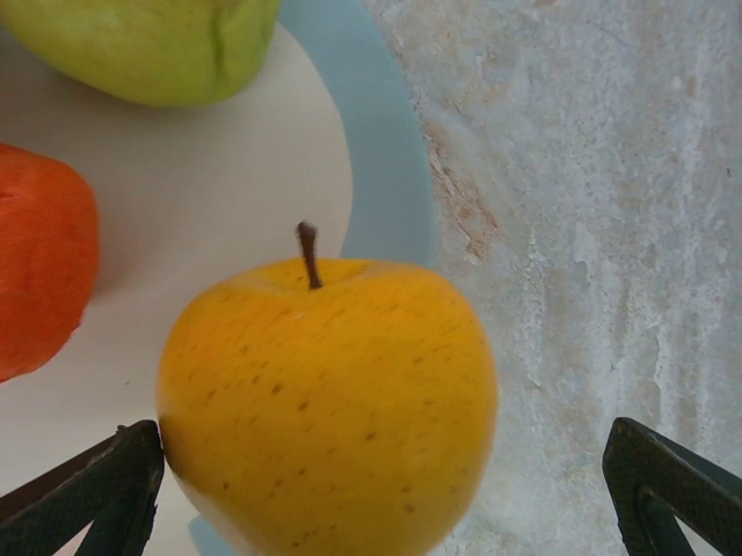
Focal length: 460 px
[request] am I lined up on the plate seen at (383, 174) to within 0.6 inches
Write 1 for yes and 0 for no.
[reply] 0
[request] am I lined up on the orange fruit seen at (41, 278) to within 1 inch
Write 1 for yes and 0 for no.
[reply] 0
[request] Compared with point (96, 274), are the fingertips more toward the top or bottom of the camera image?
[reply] The fingertips are nearer the bottom of the camera image than point (96, 274).
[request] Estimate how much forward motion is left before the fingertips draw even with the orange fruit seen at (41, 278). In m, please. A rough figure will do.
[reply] About 0.01 metres.
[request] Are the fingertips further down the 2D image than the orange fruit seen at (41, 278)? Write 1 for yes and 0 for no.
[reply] 1.
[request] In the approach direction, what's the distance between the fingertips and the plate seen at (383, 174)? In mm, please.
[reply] I'd say 94 millimetres.
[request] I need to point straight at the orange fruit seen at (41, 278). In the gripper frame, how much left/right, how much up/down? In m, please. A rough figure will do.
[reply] To line the gripper up with the orange fruit seen at (41, 278) in its own frame, it should move 0.07 metres to the left and 0.03 metres up.
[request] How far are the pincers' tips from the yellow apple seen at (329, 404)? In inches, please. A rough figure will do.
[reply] About 1 inch from the yellow apple seen at (329, 404).
